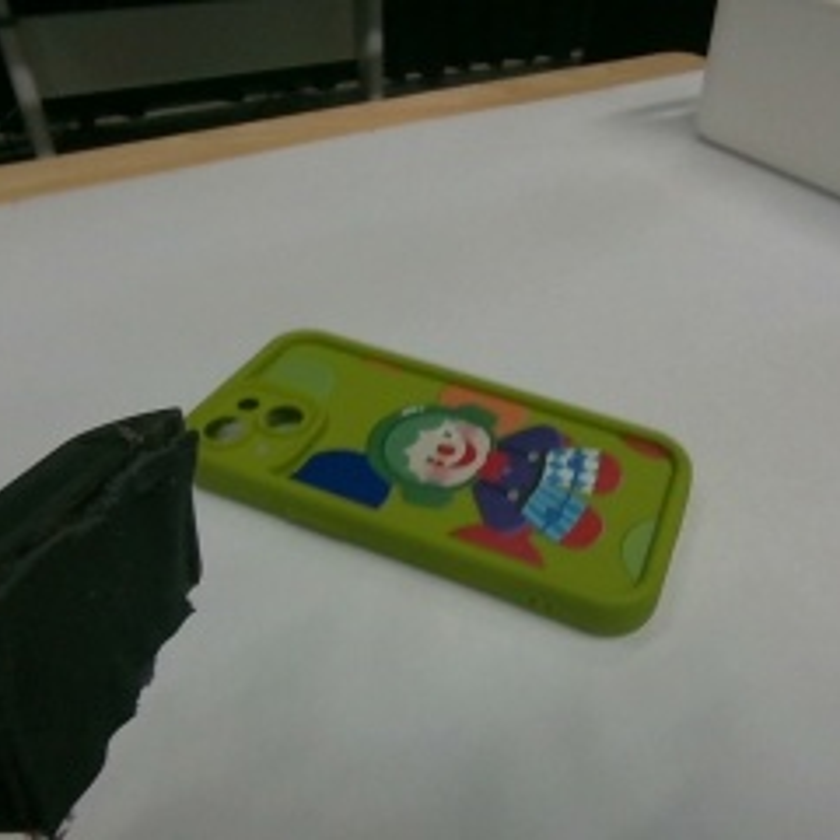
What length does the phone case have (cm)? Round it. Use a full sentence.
The estimated length of the phone case is 15 centimeters.
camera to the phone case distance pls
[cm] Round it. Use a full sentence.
The estimated depth of the phone case from the camera is 22 centimeters.
